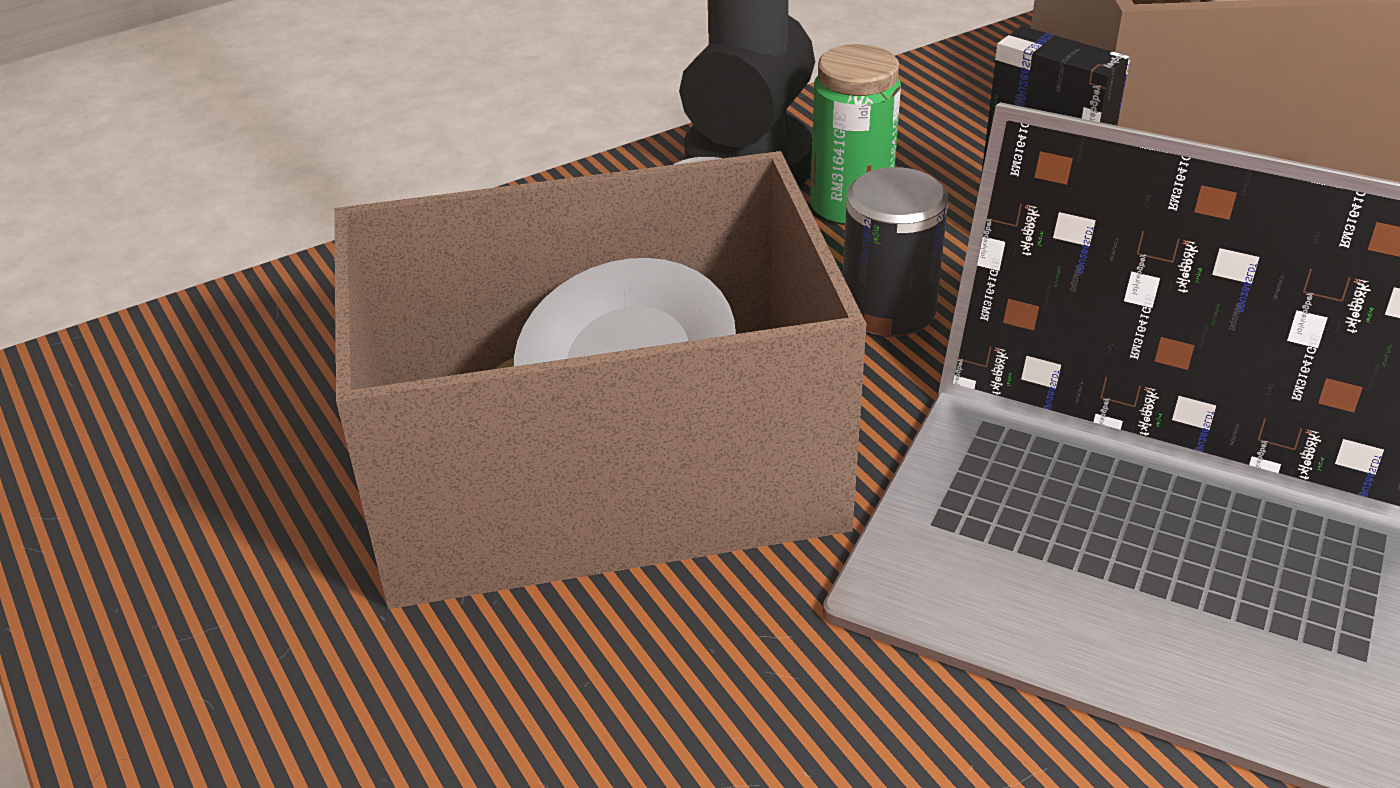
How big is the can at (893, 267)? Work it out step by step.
Physical span ≈ 12.7 cm
Edges: (890, 336), (898, 167)
Span in pixels = sqrt((898 - 890)^2 + (336 - 167)^2) = 169 px
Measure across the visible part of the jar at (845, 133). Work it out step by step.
Physical span ≈ 6.8 cm
Edges: (813, 132), (896, 136)
Span in pixels = sqrt((896 - 813)^2 + (136 - 132)^2) = 83 px
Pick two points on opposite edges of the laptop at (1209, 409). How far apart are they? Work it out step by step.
Physical span ≈ 35.7 cm
Edges: (1103, 718), (1296, 162)
Span in pixels = sqrt((1296 - 1103)^2 + (718 - 162)^2) = 589 px
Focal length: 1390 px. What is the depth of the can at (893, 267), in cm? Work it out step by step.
Distance = focal length * physical span / span in pixels = 1390 * 12.7 / 169 = 104.5 cm
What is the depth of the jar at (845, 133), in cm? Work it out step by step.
Distance = focal length * physical span / span in pixels = 1390 * 6.8 / 83 = 113.9 cm
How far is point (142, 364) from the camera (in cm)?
106.3
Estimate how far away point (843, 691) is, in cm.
81.2
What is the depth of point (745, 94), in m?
1.155
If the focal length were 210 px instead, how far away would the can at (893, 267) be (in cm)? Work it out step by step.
Distance = focal length * physical span / span in pixels = 210 * 12.7 / 169 = 15.8 cm
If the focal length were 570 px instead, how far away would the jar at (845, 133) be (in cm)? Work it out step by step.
Distance = focal length * physical span / span in pixels = 570 * 6.8 / 83 = 46.7 cm
